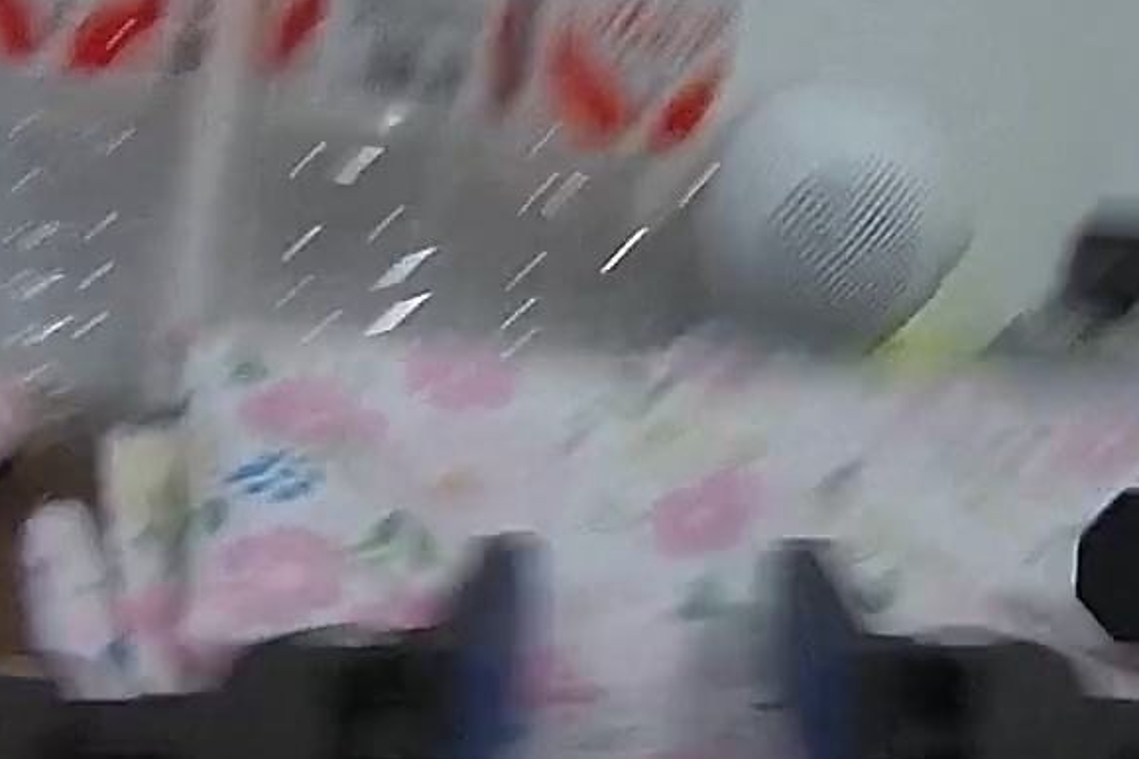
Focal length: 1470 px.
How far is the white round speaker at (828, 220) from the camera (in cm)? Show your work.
True span ≈ 7.5 cm
Edges: (712, 169), (949, 274)
Apparent span = √((949 − 712)² + (274 − 169)²) = 259 px
Depth = focal length × true span / apparent span = 1470 × 7.5 / 259 = 42.6 cm
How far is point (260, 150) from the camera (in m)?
0.379
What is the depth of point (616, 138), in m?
0.397
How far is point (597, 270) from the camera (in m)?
0.405
